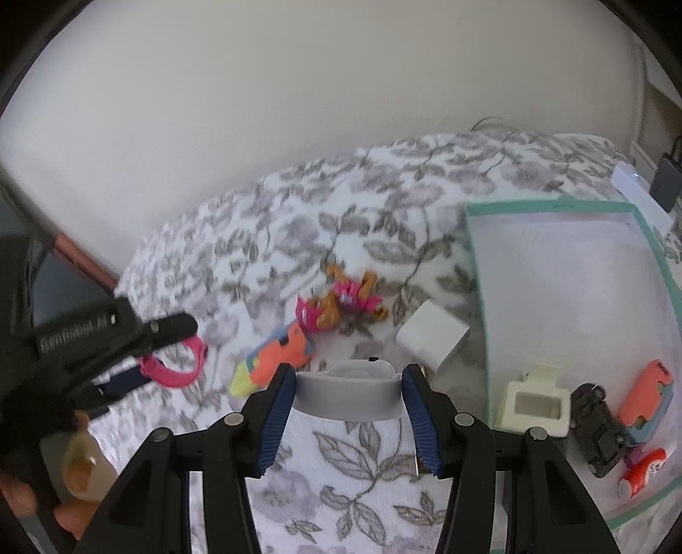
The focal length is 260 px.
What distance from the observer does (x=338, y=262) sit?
28.7cm

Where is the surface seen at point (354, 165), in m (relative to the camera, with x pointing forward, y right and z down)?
(0.371, 0.013, -0.210)

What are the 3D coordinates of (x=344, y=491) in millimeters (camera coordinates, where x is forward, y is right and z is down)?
(172, -1, 154)

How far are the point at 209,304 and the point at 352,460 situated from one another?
0.28 meters

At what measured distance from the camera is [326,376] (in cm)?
11.4

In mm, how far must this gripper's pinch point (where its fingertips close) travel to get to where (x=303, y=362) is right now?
116

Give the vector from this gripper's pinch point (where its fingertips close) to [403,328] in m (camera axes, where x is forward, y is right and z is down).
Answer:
(0.067, 0.043, -0.015)

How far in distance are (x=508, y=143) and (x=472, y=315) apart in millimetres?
291

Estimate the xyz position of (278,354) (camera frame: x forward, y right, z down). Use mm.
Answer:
(233, -61, 49)

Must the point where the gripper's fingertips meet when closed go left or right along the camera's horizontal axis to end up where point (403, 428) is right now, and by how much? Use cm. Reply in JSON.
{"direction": "right", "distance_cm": 4.3}

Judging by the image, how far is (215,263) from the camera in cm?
38.8

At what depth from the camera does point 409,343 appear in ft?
0.62

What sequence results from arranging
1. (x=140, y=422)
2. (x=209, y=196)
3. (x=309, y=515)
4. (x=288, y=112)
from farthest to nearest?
(x=209, y=196) > (x=288, y=112) > (x=140, y=422) > (x=309, y=515)

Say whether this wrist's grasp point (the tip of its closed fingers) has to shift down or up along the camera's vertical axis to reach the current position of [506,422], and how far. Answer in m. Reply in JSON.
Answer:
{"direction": "down", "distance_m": 0.040}

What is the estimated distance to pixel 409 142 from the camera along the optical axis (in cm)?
35.5

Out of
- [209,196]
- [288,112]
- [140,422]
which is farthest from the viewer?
[209,196]

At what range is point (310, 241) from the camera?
0.32 meters

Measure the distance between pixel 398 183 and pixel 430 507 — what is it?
353mm

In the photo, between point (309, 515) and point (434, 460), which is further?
point (309, 515)

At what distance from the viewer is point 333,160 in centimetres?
40.5

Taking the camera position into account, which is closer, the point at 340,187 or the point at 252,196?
the point at 340,187

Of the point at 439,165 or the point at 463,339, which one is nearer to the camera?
the point at 463,339

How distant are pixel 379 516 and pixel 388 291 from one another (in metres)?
0.20

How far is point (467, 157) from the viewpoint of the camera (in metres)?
0.29

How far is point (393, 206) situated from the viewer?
297mm

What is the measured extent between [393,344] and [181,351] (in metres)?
0.29

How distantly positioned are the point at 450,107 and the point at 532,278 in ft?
1.05
